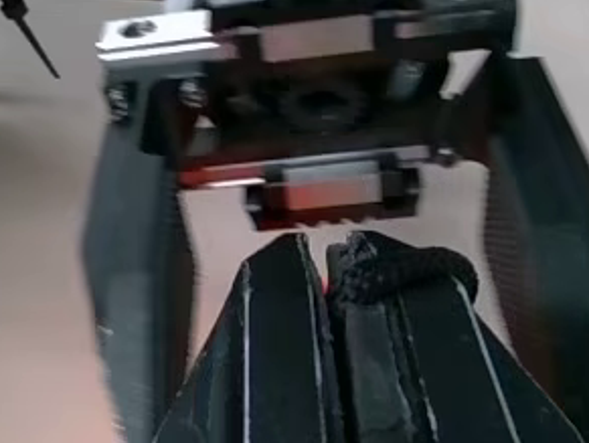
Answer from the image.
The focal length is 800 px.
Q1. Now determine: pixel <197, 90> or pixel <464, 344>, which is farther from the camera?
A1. The more distant is pixel <197, 90>.

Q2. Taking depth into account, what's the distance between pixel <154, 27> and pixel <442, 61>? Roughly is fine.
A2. About 6 cm.

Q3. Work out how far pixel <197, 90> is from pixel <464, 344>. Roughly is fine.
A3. Straight line: 10 cm.

